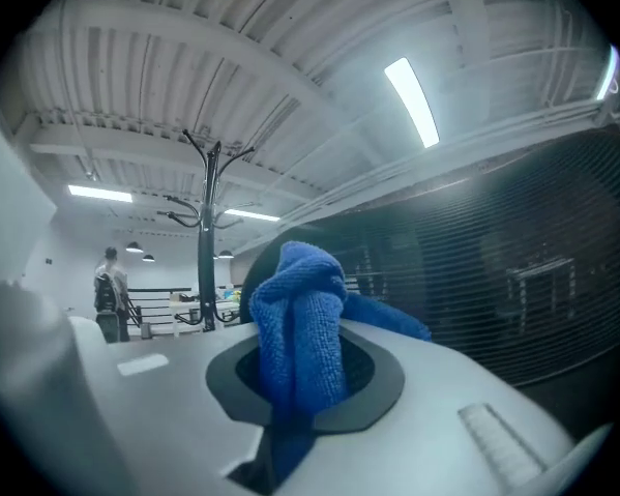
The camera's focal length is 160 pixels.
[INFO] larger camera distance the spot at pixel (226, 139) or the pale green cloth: Not in view
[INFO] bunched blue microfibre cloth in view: Yes
